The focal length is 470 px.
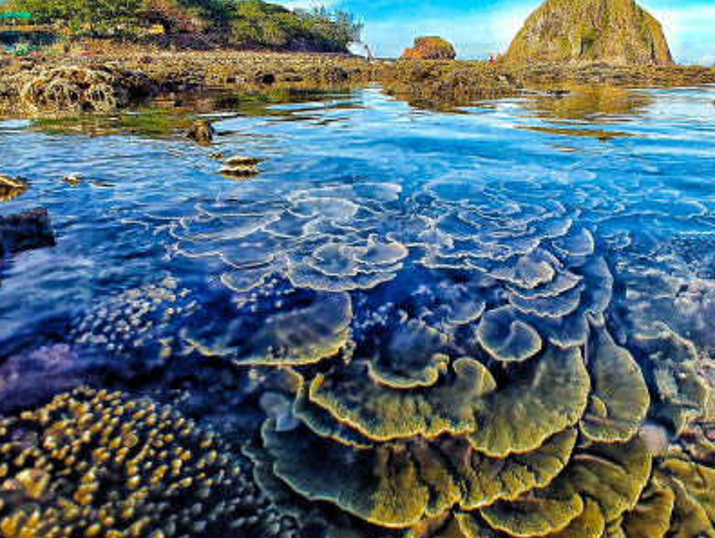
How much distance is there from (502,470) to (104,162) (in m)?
8.61

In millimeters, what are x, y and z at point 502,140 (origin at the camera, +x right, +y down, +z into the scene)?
(3393, -2944, 10487)

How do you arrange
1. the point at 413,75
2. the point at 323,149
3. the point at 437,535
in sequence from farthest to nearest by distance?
the point at 413,75
the point at 323,149
the point at 437,535

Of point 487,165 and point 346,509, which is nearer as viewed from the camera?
point 346,509

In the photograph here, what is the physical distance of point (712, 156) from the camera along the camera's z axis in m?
8.42

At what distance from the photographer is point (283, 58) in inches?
1879

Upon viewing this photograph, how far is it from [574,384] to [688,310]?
5.21 ft

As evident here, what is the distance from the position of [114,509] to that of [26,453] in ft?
1.94

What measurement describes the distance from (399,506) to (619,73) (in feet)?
151

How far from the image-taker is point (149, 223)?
5.66 m

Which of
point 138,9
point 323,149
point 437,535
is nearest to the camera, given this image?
point 437,535

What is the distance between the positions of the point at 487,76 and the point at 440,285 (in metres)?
31.9

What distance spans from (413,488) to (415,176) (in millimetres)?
5851

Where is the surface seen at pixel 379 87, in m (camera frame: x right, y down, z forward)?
(1.63, -10.73, 28.74)

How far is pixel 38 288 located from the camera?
13.8 feet

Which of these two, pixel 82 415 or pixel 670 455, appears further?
pixel 82 415

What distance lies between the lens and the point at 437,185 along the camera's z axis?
6.91 meters

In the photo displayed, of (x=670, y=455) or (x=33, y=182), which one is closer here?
(x=670, y=455)

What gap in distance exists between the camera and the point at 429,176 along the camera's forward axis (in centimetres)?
748

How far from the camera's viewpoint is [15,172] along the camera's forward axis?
8.16 meters

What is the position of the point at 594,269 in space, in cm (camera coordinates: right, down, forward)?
(224, 0, 409)

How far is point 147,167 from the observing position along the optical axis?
8.33m

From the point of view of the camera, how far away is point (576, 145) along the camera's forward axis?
31.9ft
